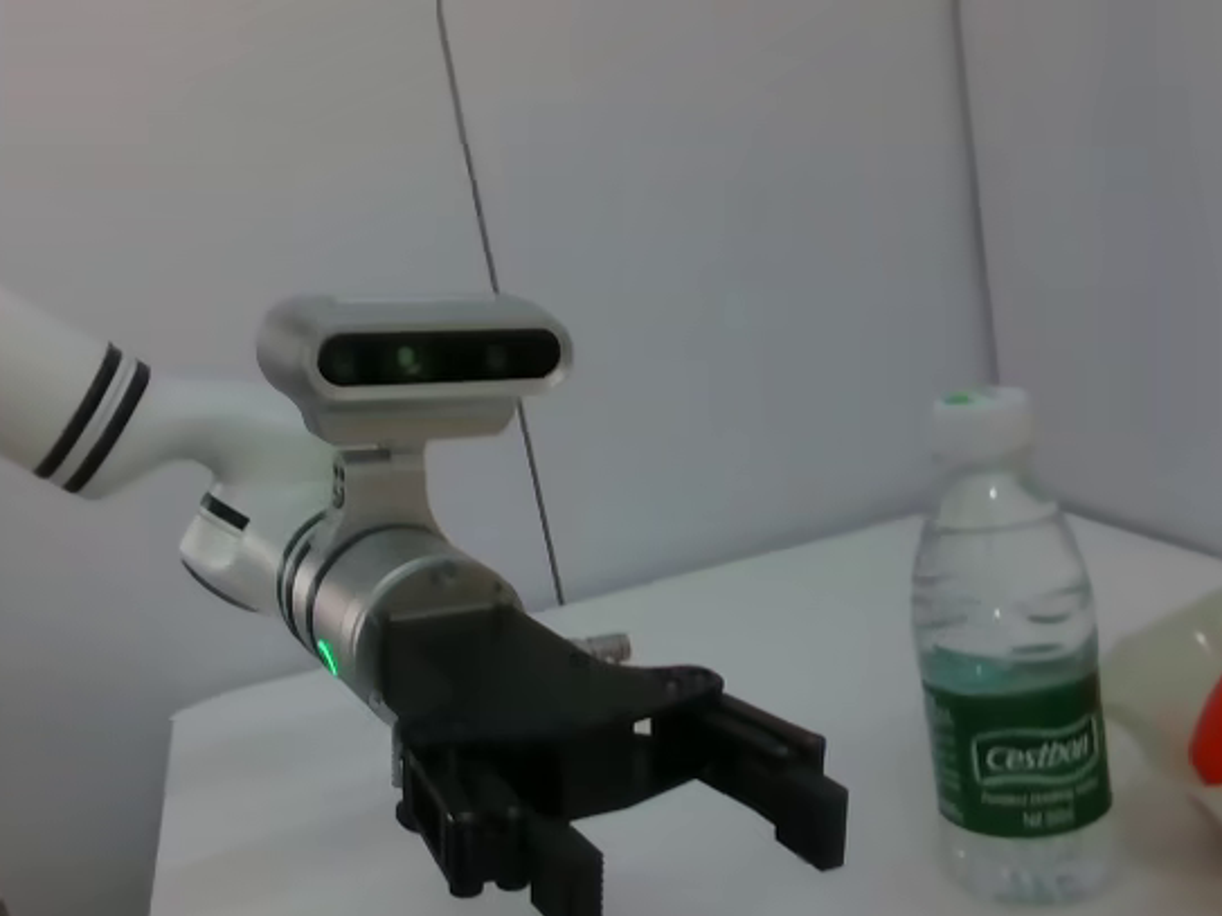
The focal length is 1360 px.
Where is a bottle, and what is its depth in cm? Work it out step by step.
Position in the image: (1011, 676)
Edges: (975, 389), (1039, 903)
Span in pixels = sqrt((1039 - 975)^2 + (903 - 389)^2) = 518 px
Physical span ≈ 17.4 cm
Distance from the camera = focal length * physical span / span in pixels = 1360 * 17.4 / 518 = 45.7 cm
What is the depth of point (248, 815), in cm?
67.6
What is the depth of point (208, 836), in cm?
66.0
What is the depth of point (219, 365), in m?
0.85
